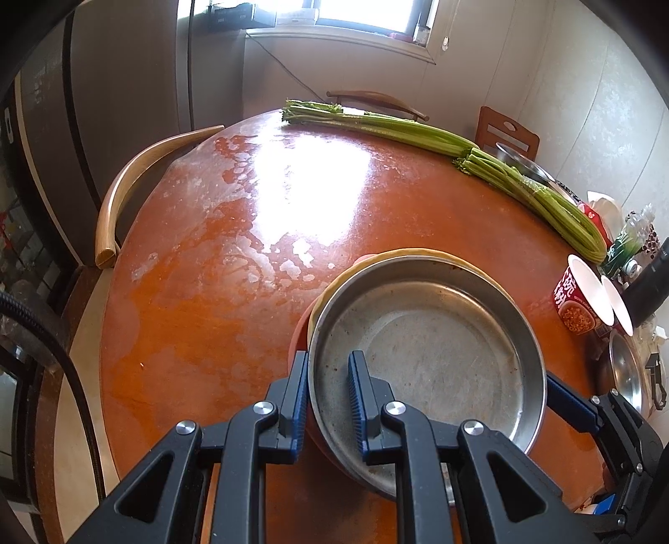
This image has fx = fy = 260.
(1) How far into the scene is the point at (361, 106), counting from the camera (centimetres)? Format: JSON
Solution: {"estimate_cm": 101.6}
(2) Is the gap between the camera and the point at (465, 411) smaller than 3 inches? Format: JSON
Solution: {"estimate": false}
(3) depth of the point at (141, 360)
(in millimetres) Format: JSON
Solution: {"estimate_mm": 133}
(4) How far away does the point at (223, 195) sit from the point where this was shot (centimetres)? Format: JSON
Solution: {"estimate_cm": 24.5}
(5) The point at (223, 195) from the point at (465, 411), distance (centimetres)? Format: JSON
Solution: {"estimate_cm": 28.6}
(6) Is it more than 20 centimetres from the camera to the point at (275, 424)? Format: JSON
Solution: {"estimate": false}
